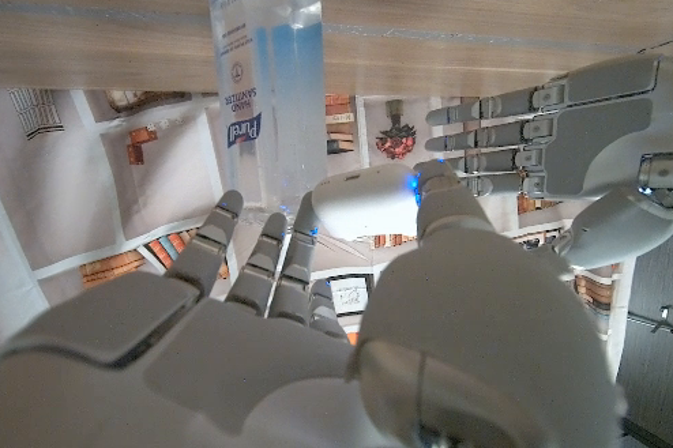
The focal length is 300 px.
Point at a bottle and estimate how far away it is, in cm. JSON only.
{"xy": [267, 41], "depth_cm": 23.6}
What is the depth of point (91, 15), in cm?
28.9
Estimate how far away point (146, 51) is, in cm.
37.0
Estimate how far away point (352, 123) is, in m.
0.639
